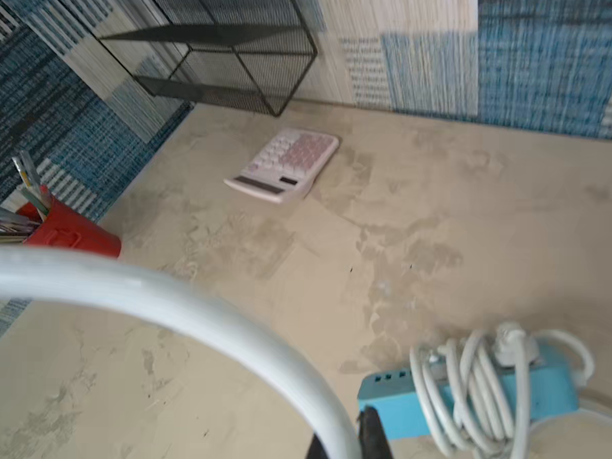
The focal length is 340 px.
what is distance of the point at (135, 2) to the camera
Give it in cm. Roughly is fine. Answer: 69 centimetres.
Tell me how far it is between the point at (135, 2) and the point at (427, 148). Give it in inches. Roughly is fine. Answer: 24 inches.
